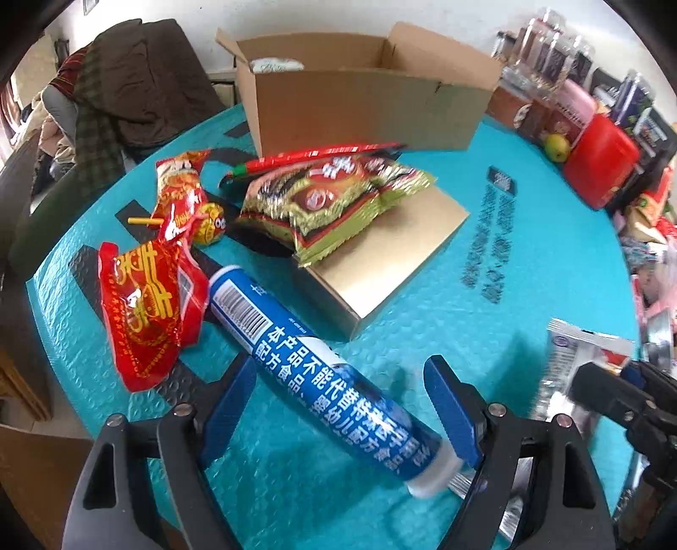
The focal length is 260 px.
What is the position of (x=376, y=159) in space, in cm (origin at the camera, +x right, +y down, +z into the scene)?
(1.9, -6.2, 11.7)

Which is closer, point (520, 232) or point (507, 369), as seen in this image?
point (507, 369)

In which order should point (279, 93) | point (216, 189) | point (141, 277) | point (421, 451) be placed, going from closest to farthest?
point (421, 451), point (141, 277), point (279, 93), point (216, 189)

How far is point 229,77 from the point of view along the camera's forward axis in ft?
1.987

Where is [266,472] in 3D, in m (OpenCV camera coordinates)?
(-0.034, 0.090, 0.099)

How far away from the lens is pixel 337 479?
0.101 m

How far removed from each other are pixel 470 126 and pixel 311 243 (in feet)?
0.790

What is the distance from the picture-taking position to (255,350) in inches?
4.23

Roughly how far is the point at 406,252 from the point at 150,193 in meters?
0.209

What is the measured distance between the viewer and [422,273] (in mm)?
159

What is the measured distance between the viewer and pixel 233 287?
0.113 m

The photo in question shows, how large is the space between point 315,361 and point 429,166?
0.672 ft

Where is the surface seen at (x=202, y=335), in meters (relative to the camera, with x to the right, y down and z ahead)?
(-0.074, 0.027, 0.128)

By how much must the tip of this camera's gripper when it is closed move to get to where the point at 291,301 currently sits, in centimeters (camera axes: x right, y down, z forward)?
(-2.5, -2.6, 1.2)

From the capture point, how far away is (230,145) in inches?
8.20

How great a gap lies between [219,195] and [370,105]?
133 mm

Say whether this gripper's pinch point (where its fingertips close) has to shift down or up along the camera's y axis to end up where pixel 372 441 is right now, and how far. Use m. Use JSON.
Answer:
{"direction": "down", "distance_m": 0.026}

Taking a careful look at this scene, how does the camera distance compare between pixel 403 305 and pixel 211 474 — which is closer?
pixel 211 474

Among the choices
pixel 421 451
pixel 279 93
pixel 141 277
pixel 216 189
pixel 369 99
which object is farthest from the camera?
pixel 216 189

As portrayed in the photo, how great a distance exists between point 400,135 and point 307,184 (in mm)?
149

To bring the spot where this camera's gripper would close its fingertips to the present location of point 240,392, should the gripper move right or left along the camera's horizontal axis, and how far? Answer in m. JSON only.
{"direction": "left", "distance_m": 0.038}

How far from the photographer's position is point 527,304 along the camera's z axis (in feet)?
0.513

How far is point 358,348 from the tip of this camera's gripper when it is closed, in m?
0.012

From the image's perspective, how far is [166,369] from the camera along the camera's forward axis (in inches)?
4.36

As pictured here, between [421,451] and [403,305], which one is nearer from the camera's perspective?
[421,451]

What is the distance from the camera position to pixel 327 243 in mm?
100

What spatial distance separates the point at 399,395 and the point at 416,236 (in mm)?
82
